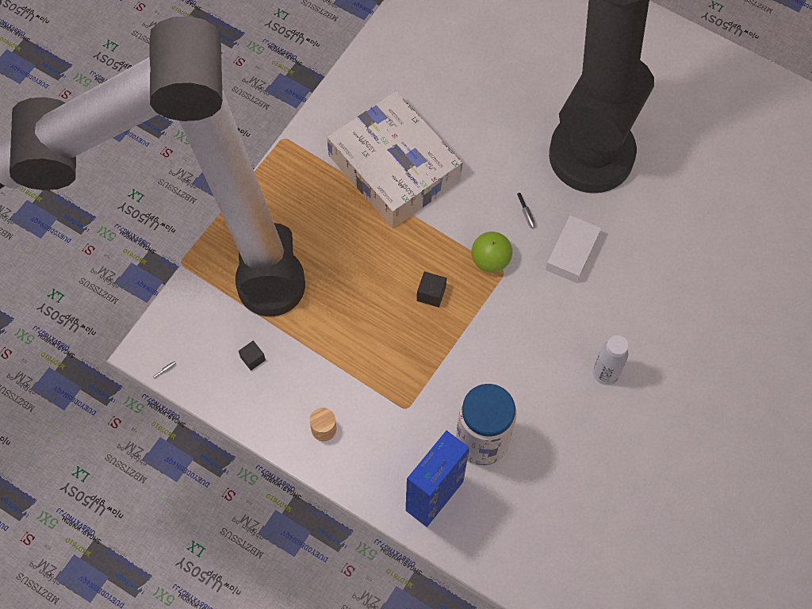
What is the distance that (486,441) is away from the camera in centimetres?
188.2

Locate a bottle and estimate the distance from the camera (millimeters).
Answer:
[610,360], 1968 millimeters

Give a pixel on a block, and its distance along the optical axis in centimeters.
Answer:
(251, 355), 203.3 centimeters

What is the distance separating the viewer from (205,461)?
293.5 cm

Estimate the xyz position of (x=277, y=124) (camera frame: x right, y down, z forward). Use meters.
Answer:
(-0.315, -0.442, 3.275)

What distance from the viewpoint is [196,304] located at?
2.096 metres

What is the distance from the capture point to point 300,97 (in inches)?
130.21

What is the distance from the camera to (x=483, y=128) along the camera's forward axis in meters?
2.229

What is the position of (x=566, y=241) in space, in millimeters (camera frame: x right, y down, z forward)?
(255, -100, 2115)

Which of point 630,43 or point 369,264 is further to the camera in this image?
point 369,264

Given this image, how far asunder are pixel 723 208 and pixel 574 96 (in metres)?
0.348

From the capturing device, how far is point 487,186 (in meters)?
2.185

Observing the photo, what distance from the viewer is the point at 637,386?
204.9 centimetres

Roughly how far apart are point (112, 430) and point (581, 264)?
131.2 cm

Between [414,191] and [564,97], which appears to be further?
[564,97]

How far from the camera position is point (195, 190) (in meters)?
3.201

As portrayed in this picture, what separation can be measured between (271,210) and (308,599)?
40.00 inches

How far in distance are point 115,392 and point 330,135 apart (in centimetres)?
110.7

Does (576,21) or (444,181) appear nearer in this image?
(444,181)
